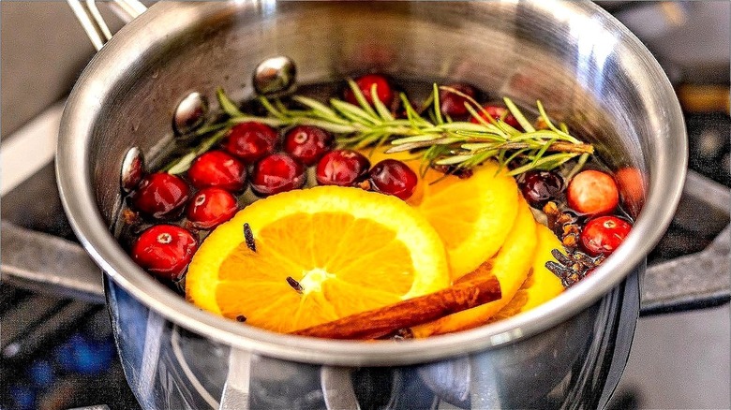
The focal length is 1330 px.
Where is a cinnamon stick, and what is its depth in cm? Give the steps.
Location: (410, 312)
Opposite edges: (292, 332), (499, 285)
Apparent span = √((499 - 292)² + (332 - 285)²) = 212 px
True span ≈ 5.4 cm
Depth = focal length × true span / apparent span = 1330 × 5.4 / 212 = 33.9 cm
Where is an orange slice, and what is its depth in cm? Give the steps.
Location: (317, 257)
Opposite edges: (186, 278), (440, 242)
Apparent span = √((440 - 186)² + (278 - 242)²) = 257 px
True span ≈ 7.0 cm
Depth = focal length × true span / apparent span = 1330 × 7.0 / 257 = 36.2 cm
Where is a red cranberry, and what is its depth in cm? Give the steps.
Location: (164, 250)
Opposite edges: (132, 254), (197, 247)
Apparent span = √((197 - 132)² + (254 - 247)²) = 65 px
True span ≈ 1.8 cm
Depth = focal length × true span / apparent span = 1330 × 1.8 / 65 = 36.8 cm
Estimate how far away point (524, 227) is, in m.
0.383
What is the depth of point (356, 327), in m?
0.337
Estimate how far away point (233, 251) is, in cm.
36.5
